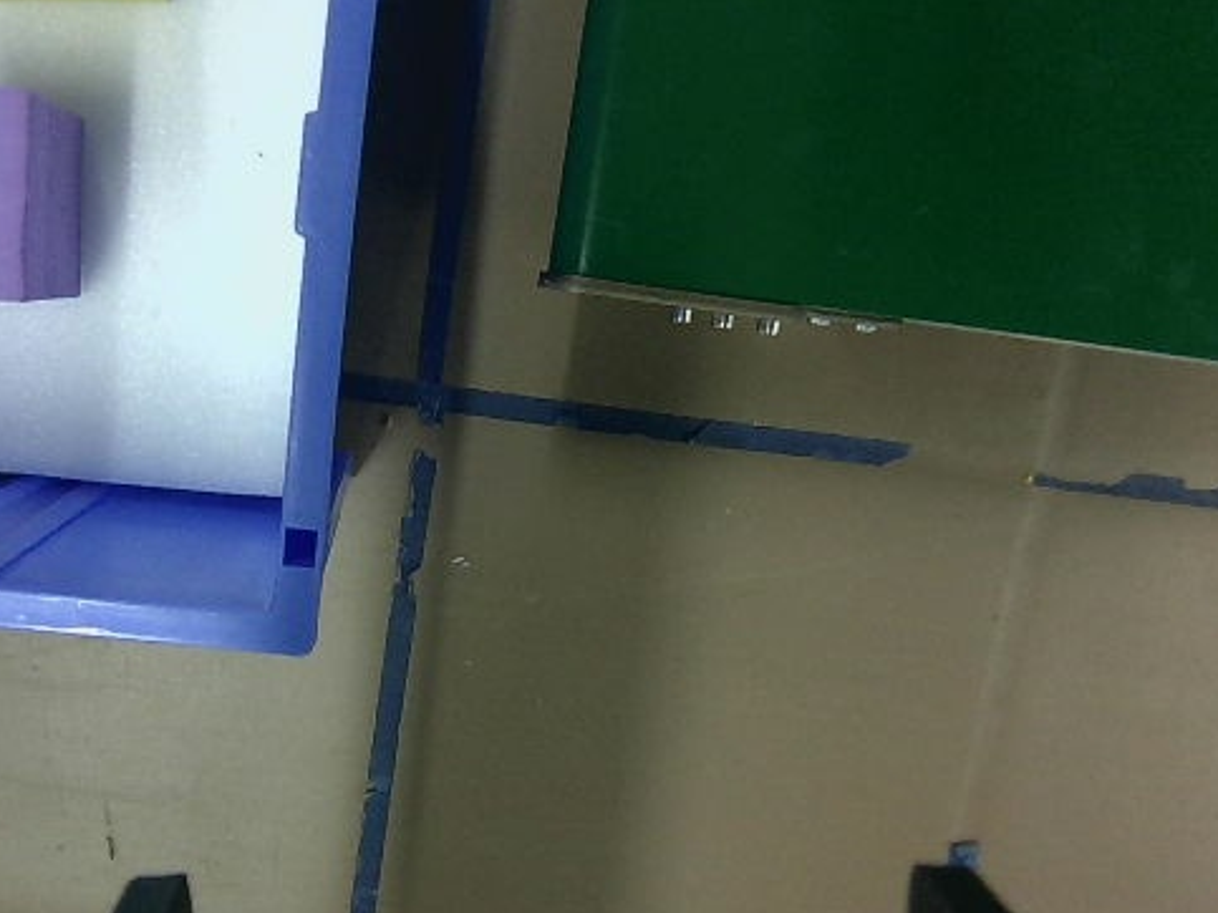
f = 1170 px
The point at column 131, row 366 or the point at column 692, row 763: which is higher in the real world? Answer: point at column 131, row 366
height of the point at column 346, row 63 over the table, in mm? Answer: 135
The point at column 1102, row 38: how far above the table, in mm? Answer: 69
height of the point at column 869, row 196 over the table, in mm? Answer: 71
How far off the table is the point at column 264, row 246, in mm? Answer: 32
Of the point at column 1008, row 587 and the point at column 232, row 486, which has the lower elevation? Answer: point at column 1008, row 587
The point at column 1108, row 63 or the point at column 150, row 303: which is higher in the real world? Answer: point at column 1108, row 63
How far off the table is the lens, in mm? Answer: 435
